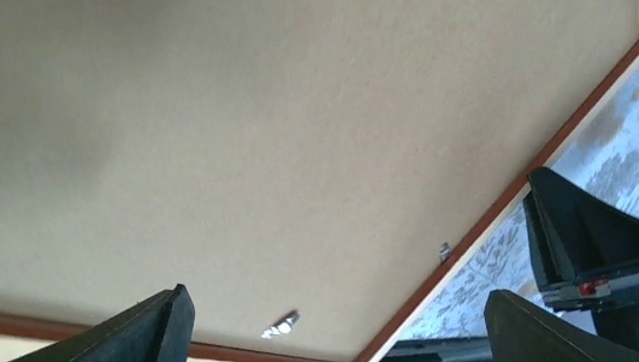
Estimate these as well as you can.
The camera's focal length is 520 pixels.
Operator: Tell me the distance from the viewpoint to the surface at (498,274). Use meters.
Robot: 0.478 m
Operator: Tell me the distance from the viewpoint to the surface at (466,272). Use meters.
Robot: 0.429 m
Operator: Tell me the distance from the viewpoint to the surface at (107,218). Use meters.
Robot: 0.183 m
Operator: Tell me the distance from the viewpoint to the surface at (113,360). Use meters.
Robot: 0.097 m
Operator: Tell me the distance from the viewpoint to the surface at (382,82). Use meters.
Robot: 0.233 m
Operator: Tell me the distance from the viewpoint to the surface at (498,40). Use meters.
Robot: 0.262 m
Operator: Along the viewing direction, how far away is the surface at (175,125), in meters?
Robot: 0.183 m
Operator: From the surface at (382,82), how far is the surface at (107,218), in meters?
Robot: 0.127 m
